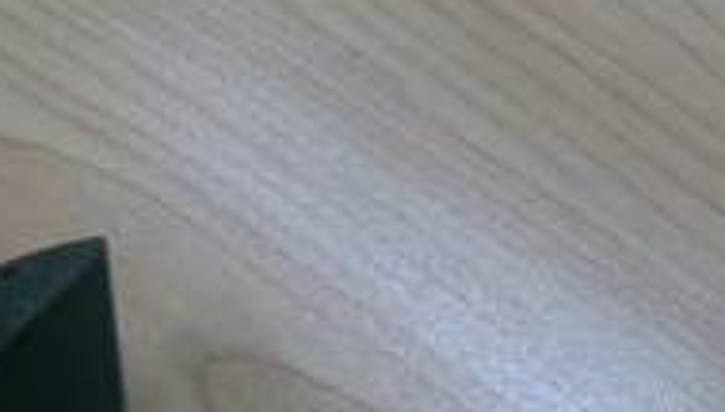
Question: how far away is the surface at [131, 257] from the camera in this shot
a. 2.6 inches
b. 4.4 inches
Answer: b

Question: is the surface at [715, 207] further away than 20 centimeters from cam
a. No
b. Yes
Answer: a

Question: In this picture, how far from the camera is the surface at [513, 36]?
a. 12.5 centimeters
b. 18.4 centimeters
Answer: a

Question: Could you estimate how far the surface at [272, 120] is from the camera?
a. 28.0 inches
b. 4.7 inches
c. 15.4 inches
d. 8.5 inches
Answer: b

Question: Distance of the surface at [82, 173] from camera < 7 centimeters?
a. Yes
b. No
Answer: b

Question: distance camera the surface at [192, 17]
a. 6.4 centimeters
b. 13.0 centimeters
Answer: b

